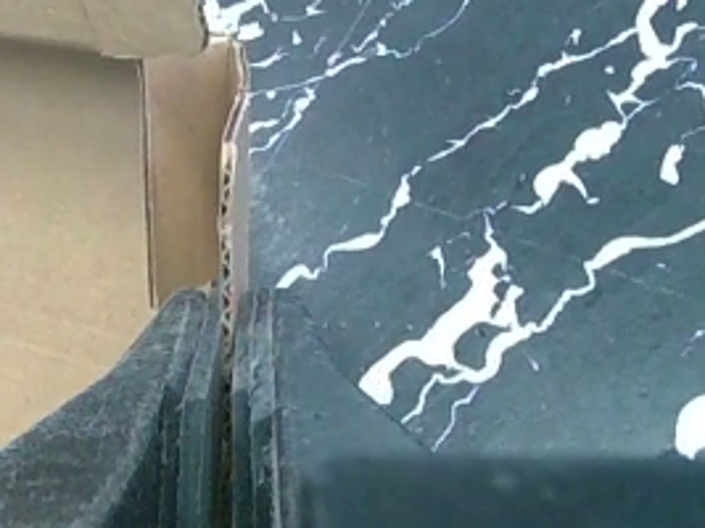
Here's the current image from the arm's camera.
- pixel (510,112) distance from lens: 280 mm
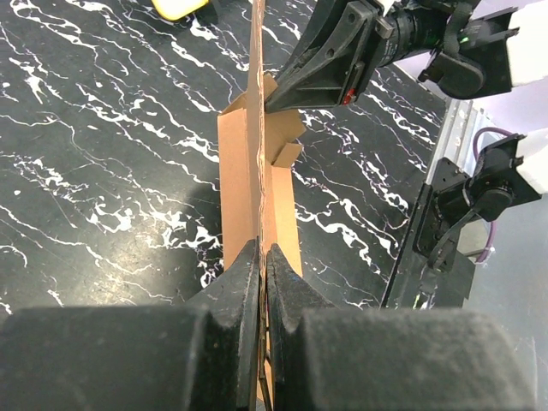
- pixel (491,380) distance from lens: 29 mm
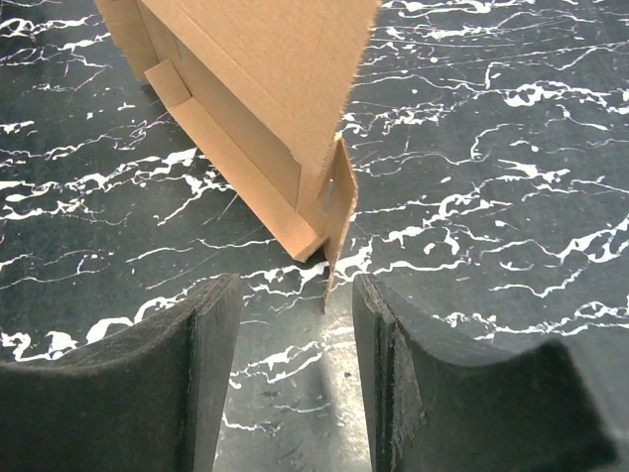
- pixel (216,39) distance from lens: 193 mm
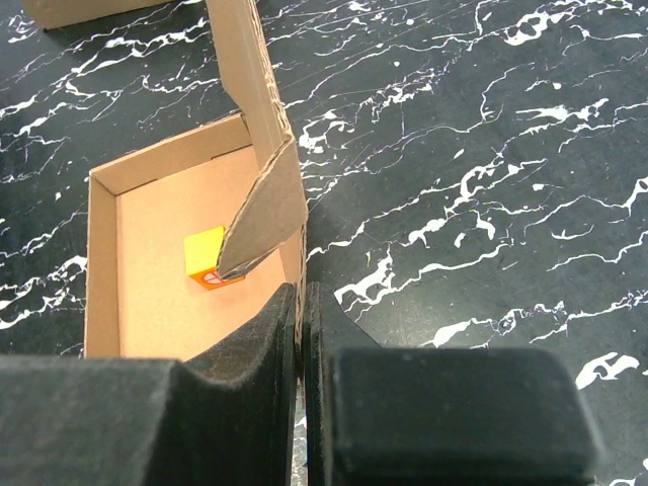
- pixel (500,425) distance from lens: 31 mm
